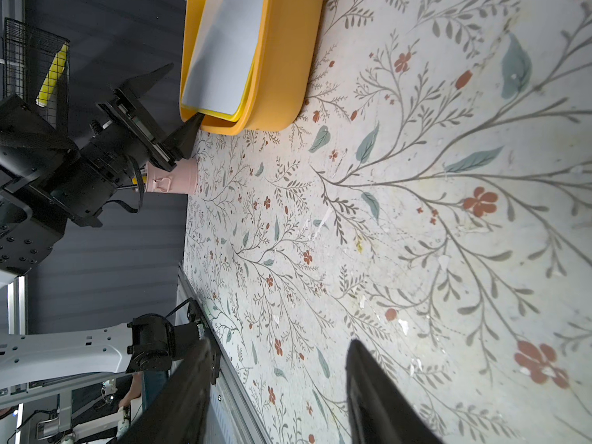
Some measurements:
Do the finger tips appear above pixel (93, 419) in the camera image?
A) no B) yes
B
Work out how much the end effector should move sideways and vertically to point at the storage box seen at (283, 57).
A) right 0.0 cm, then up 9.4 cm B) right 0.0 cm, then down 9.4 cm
A
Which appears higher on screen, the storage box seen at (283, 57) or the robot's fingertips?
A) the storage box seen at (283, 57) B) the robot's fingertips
A
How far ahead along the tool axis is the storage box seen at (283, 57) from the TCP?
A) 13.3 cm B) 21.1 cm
B
